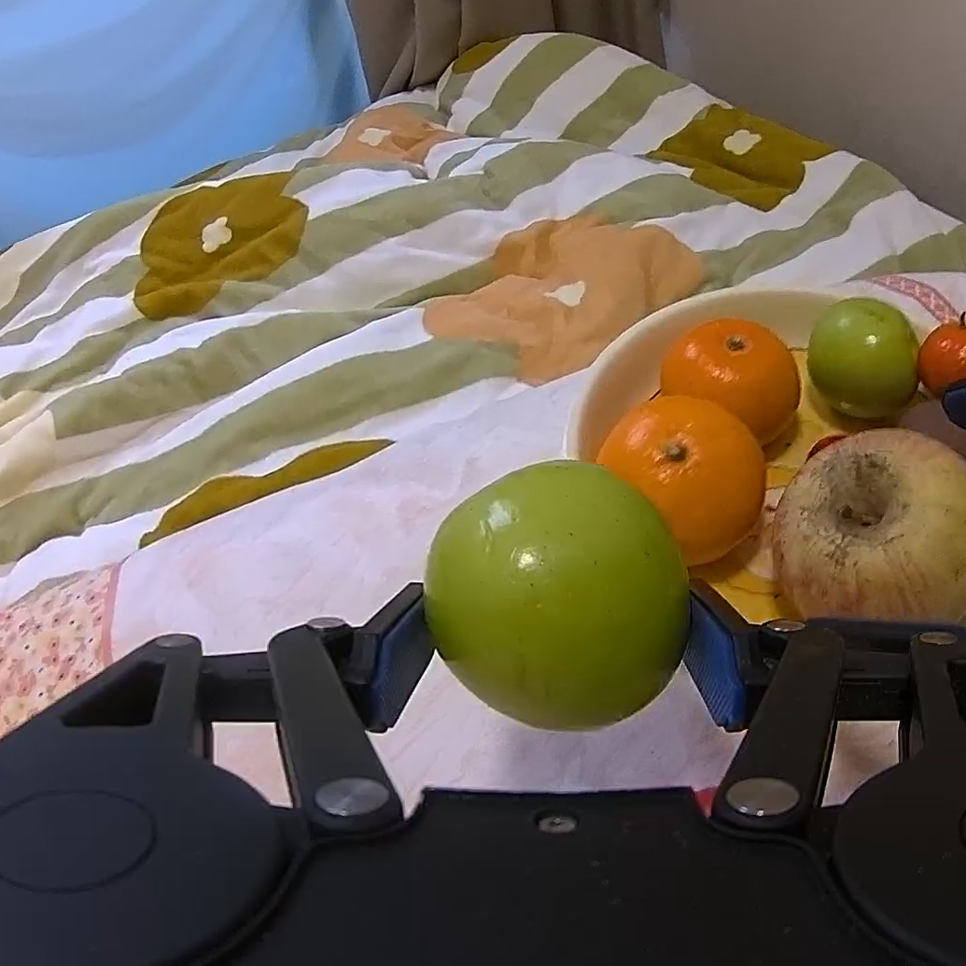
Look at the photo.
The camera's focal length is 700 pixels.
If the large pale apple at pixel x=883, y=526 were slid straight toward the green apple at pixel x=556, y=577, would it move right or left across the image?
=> left
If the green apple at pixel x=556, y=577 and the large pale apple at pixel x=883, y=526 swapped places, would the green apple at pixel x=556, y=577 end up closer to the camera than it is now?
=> no
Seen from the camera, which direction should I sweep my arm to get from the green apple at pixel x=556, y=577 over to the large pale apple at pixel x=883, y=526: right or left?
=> right
